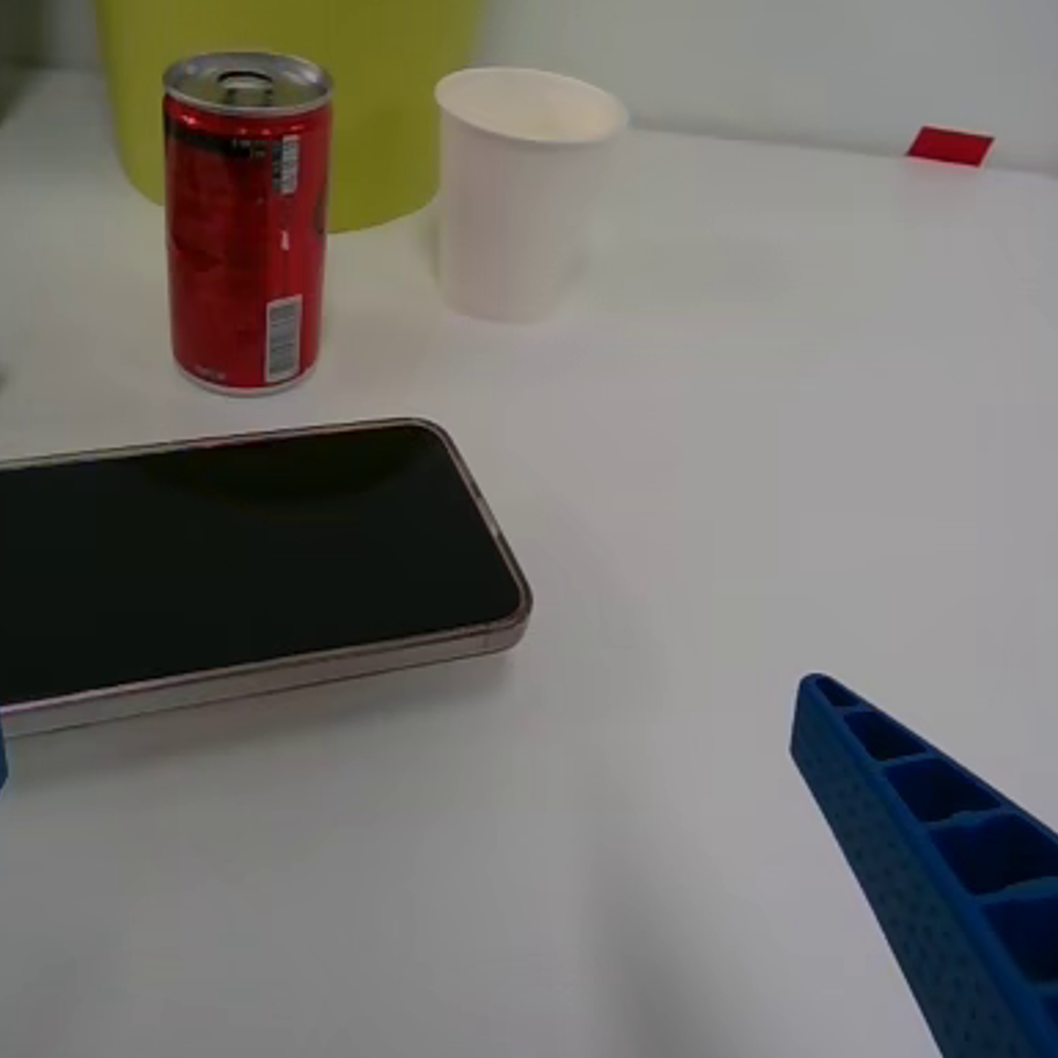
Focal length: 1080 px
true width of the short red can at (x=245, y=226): 0.05 m
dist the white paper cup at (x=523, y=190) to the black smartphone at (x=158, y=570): 0.20 m
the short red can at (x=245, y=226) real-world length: 0.11 m
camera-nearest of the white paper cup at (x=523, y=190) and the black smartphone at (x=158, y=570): the black smartphone
